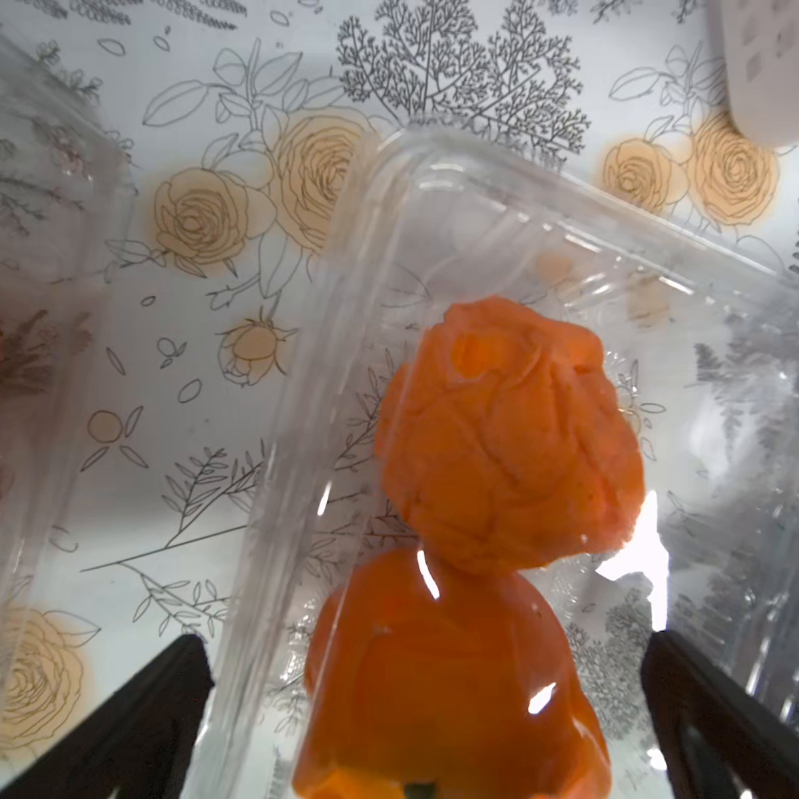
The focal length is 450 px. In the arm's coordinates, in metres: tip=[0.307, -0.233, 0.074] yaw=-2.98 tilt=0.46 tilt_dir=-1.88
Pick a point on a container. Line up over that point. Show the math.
Container: pixel (736, 356)
Going straight down, the gripper lands at: (383, 545)
Offset right in the image ≈ 0.135 m
Offset up in the image ≈ 0.060 m
Image right, in the arm's axes = (cos(yaw), sin(yaw)) = (cos(-2.98), sin(-2.98)) = (-0.987, -0.161)
Image up, in the arm's axes = (-sin(yaw), cos(yaw)) = (0.161, -0.987)
Move = offset right × image right + offset up × image up = 0.135 × (-0.987, -0.161) + 0.060 × (0.161, -0.987) = (-0.124, -0.081) m
Target = tip + move = (0.307, -0.233) + (-0.124, -0.081) = (0.183, -0.314) m
Distance to move = √((-0.124)² + (-0.081)²) = 0.148 m
Lined up already (within 0.02 m)? 0.148 ≥ 0.02, so no
